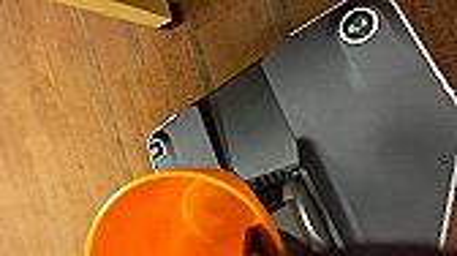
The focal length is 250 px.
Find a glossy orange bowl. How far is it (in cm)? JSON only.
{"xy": [183, 216], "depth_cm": 16.7}
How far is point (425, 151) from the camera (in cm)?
36.3
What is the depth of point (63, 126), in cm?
145.8
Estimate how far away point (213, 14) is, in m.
0.836
